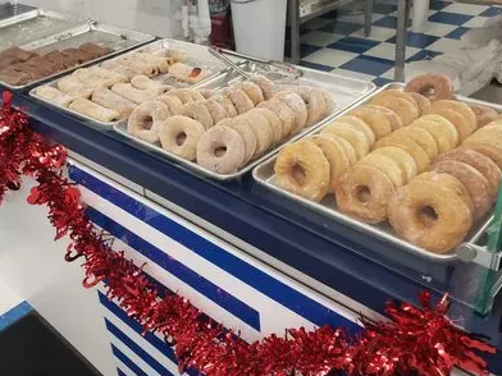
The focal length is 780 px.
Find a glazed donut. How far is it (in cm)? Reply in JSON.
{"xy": [430, 216], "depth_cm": 93.6}
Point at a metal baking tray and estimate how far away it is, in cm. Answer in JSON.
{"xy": [384, 227], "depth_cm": 97.3}
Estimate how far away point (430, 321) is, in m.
0.86
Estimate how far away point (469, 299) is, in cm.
87.8
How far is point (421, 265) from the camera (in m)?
0.92
